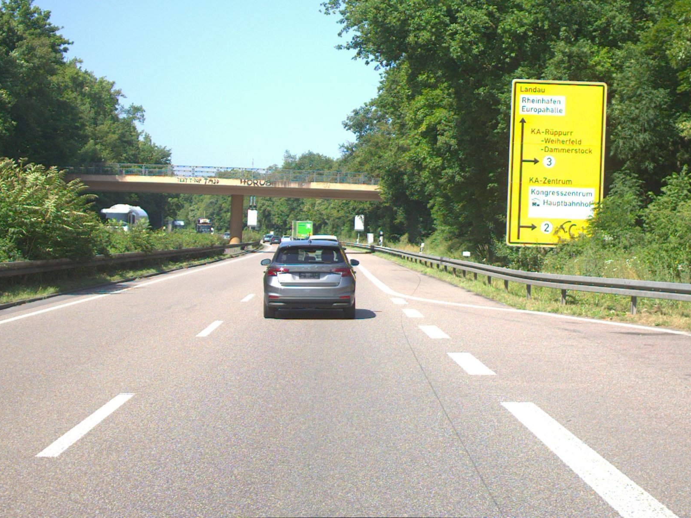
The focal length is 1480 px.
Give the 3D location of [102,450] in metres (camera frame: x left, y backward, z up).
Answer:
(1.70, -10.37, -1.33)

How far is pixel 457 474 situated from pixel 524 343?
467 inches

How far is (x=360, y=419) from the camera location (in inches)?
483

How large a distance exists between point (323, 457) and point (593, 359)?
894 cm

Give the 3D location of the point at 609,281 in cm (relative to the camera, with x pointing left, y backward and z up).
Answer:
(-534, -2997, -45)

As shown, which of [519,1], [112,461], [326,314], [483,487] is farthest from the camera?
[519,1]

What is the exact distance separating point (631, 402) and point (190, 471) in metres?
5.62

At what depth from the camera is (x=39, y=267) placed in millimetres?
34760

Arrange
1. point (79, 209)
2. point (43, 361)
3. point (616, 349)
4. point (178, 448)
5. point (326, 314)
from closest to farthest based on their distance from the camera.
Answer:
1. point (178, 448)
2. point (43, 361)
3. point (616, 349)
4. point (326, 314)
5. point (79, 209)

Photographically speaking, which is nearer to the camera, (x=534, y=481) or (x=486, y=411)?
(x=534, y=481)

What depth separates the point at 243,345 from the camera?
67.2 ft

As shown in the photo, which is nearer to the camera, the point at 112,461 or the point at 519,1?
the point at 112,461

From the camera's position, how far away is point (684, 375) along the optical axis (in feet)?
54.1

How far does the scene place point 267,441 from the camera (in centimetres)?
1098

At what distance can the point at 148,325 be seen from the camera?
80.2 ft

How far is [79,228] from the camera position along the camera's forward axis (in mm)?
37045

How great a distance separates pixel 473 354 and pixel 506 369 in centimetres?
204

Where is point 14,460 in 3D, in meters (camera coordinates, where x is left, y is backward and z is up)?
(2.23, -9.97, -1.35)

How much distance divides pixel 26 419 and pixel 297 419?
7.34 ft

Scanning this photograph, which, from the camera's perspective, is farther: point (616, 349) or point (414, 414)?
point (616, 349)

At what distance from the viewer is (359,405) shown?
43.6 ft

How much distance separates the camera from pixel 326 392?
14.5m

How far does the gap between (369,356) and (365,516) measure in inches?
416
